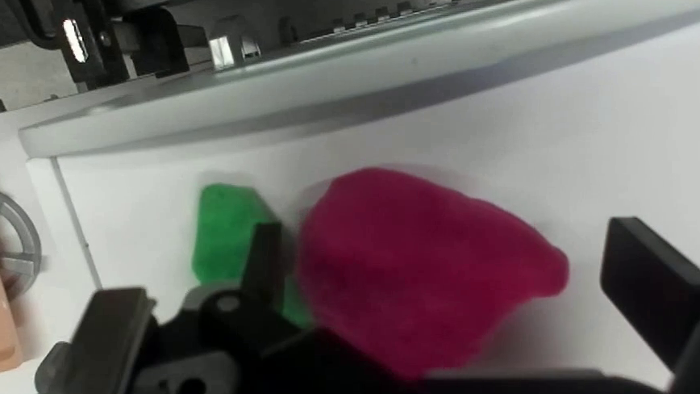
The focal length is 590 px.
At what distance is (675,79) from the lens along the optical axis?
0.174 meters

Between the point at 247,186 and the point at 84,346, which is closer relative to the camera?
the point at 84,346

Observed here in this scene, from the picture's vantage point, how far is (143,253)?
19.5 cm

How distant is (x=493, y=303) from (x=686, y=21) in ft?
0.325

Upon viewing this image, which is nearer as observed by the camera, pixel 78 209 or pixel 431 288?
pixel 431 288

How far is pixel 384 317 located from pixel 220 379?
0.056 m

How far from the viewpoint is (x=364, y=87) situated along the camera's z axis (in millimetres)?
129

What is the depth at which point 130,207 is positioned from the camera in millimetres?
191

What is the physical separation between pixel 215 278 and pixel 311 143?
5.2cm

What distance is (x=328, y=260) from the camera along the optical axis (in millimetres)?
157

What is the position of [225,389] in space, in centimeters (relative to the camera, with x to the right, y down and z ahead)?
(-2.2, 3.4, 10.5)

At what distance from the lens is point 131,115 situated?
14.5cm

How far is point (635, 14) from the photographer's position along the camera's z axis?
0.418ft

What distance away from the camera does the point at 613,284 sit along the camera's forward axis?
0.152 m

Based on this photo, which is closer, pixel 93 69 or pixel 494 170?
pixel 494 170

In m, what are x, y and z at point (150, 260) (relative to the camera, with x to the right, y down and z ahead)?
(-0.066, 0.021, 0.196)

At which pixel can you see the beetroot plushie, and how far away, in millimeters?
[421, 269], 147 millimeters

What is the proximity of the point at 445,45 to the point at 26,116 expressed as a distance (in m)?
0.568
